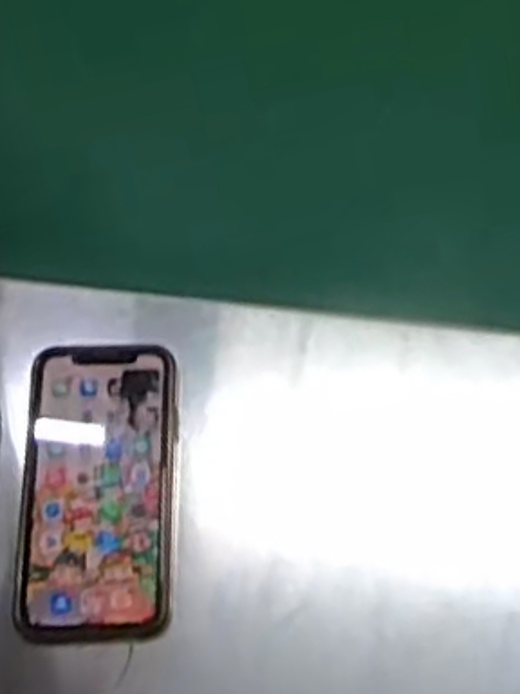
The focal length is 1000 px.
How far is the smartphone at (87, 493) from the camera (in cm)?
52.8
